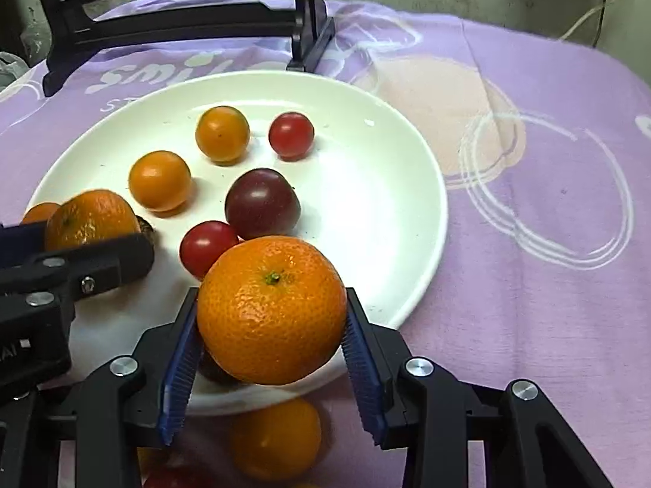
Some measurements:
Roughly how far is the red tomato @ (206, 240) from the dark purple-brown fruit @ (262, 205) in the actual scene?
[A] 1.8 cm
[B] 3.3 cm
[B]
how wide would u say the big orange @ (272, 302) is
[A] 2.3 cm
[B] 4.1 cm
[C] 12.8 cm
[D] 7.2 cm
[B]
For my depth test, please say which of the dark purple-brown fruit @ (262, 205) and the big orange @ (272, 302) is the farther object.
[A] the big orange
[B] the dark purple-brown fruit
[B]
